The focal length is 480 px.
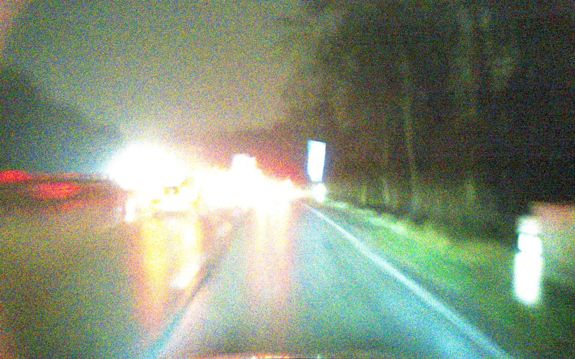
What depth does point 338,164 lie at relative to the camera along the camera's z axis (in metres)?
32.9

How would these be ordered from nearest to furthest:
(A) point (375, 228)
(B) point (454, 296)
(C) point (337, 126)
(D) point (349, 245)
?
(B) point (454, 296)
(D) point (349, 245)
(A) point (375, 228)
(C) point (337, 126)

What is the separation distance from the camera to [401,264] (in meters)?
8.19

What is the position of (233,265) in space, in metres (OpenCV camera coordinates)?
(-0.98, 1.42, 8.08)

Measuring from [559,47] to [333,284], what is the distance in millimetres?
9398

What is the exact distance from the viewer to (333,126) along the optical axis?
32.8 m

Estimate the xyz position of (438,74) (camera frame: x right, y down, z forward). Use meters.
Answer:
(6.39, -4.27, 21.15)

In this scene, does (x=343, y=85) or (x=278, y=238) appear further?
(x=343, y=85)

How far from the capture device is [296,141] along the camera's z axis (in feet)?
108

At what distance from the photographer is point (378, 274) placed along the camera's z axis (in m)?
7.39

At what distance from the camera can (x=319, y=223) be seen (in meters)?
33.0

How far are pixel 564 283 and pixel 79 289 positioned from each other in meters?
6.66

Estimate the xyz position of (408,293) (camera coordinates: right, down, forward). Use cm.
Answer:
(154, 147, 638)

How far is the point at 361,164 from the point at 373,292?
88.5ft

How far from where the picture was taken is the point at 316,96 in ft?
107

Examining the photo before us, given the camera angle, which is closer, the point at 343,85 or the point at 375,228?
the point at 375,228

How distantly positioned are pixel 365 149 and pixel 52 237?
27424 millimetres

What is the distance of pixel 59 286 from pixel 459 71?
18721 mm

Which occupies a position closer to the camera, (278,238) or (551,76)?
(278,238)

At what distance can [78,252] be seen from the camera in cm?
898

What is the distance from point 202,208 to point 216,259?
27.5 ft

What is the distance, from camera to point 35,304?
555 centimetres

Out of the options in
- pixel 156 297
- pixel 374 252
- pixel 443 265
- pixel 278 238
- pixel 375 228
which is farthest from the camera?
pixel 375 228
